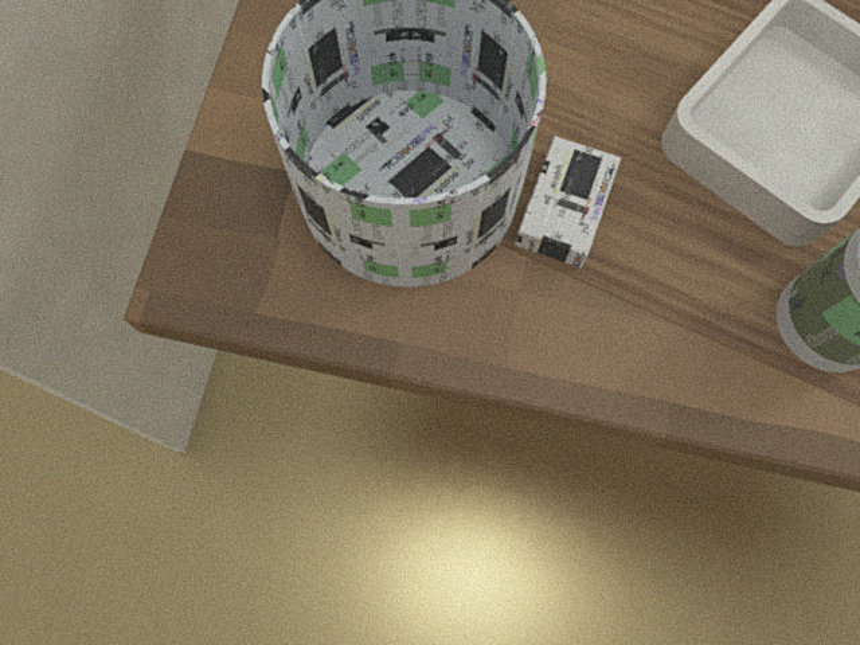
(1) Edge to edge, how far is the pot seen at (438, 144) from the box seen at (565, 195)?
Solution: 0.6 cm
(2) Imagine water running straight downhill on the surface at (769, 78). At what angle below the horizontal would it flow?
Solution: 0 deg
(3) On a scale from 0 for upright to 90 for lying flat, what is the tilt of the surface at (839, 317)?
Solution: 0 deg
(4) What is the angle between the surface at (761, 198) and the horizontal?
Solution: 90 deg
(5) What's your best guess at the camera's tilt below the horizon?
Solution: 72 deg
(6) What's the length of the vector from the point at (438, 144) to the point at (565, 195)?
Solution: 7.8 cm
